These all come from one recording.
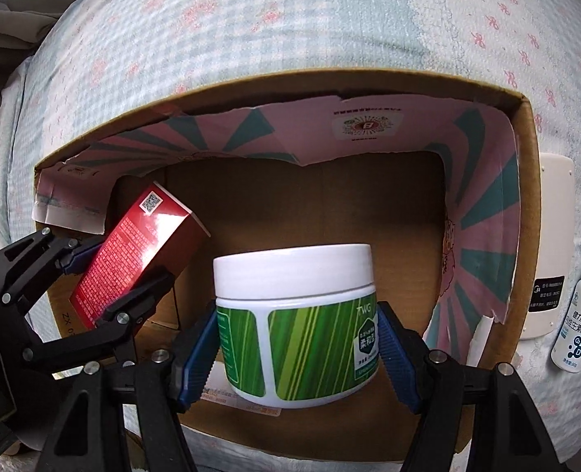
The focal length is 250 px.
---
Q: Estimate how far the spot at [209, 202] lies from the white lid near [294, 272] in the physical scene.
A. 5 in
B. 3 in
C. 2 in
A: A
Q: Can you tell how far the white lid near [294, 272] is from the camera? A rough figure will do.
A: 3 in
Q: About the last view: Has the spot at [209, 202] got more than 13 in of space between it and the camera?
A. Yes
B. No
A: B
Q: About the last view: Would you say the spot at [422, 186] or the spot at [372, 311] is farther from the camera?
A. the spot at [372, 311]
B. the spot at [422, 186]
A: B
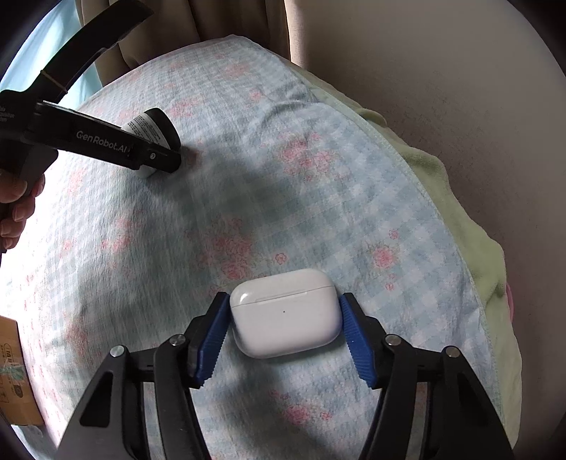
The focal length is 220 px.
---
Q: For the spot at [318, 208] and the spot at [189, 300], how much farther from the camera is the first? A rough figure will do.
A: 1 in
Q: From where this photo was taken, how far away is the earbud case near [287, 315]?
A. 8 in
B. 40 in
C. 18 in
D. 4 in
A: D
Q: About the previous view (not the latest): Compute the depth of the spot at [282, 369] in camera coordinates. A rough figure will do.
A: 3 in
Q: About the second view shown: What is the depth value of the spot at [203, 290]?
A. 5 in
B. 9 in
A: A
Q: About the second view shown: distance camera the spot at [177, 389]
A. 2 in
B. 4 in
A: A
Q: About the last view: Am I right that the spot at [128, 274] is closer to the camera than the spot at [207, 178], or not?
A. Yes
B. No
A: A
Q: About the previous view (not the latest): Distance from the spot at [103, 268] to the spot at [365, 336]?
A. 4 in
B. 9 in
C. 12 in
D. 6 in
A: D
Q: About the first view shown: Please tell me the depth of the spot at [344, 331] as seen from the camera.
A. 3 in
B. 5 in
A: A
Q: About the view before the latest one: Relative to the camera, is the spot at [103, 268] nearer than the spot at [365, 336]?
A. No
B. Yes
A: A
